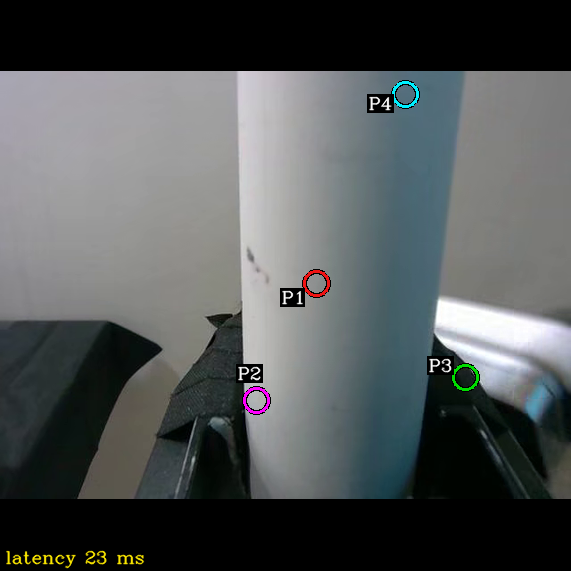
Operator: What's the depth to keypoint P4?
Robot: 5.0 cm
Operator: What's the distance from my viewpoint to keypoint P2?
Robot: 5.9 cm
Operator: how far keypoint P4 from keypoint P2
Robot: 5.1 cm
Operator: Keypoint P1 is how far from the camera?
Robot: 5.4 cm
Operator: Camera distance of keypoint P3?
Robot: 7.0 cm
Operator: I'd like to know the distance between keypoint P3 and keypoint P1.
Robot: 3.8 cm
